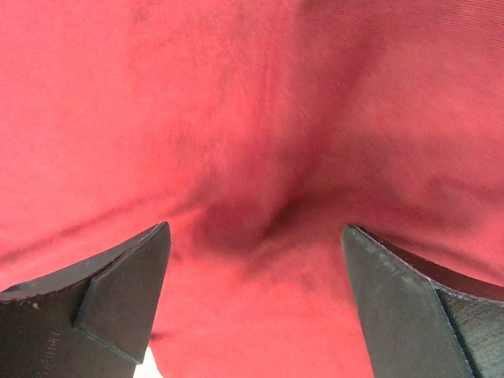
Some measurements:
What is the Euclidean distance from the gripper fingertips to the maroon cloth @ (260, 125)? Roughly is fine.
5 cm
